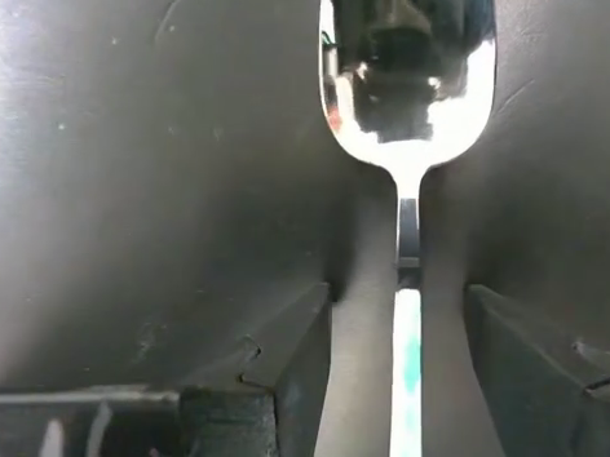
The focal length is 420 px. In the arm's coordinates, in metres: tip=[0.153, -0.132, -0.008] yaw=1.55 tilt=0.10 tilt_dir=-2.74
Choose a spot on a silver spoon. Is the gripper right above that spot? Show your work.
Silver spoon: pixel (405, 81)
Spot straight below the gripper: (400, 301)
Gap right in the image ≈ 0.000 m
Gap up in the image ≈ 0.054 m
Image right, in the arm's axes = (cos(yaw), sin(yaw)) = (cos(1.55), sin(1.55)) = (0.021, 1.000)
Image up, in the arm's axes = (-sin(yaw), cos(yaw)) = (-1.000, 0.021)
Move = gap right × image right + gap up × image up = 0.000 × (0.021, 1.000) + 0.054 × (-1.000, 0.021) = (-0.054, 0.001) m
Target = tip + move = (0.153, -0.132) + (-0.054, 0.001) = (0.099, -0.131) m
Distance to move = √((-0.054)² + 0.001²) = 0.054 m
Lined up (within 0.02 m)? 0.054 ≥ 0.02, so no
